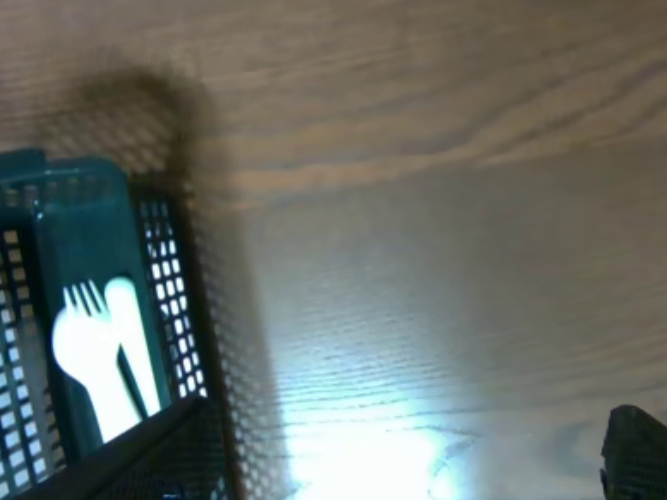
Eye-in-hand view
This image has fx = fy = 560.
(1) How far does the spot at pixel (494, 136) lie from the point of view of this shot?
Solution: By my estimate, the spot at pixel (494, 136) is 349 mm from the camera.
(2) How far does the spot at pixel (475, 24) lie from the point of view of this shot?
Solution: By my estimate, the spot at pixel (475, 24) is 346 mm from the camera.
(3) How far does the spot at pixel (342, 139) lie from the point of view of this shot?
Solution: By my estimate, the spot at pixel (342, 139) is 368 mm from the camera.
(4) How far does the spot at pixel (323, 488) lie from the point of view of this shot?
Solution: By my estimate, the spot at pixel (323, 488) is 392 mm from the camera.
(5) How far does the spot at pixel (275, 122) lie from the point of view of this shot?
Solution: By my estimate, the spot at pixel (275, 122) is 376 mm from the camera.
